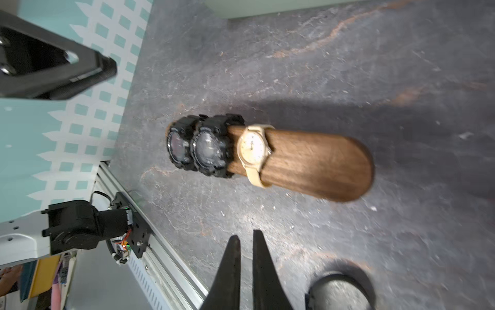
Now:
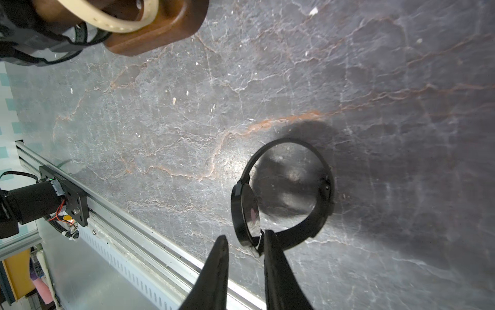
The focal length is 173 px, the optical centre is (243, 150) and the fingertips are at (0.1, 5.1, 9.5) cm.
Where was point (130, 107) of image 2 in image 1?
[223, 193]
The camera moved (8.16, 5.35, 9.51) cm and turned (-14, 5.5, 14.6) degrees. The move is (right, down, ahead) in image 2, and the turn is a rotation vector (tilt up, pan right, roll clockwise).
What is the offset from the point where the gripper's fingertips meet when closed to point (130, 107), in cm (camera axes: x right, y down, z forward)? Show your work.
In image 1: (223, 193)
Lens distortion: small
Without the rotation = (223, 193) rotated by (14, -5.5, -14.6) degrees = (213, 156)
Shift in x = 213 - 130 = 83 px
Pixels from centre = 213 - 243 = -30 px
Depth = (focal length * move right - pixels from centre * move ahead) / shift = (173 * 8.16 - (-30) * 9.51) / 83 = (1411.68 - (-285.3)) / 83 = 1696.98 / 83 = 20.4 cm
Right of the camera: about -13.3 cm
Down from the camera: about -4.7 cm
From the fingertips = (right, down, depth) - fingertips = (-13.3, -4.7, 20.4) - (0.1, 5.1, 9.5) = (-13.4, -9.8, 10.9) cm
Would closing now pinch that exact spot? no
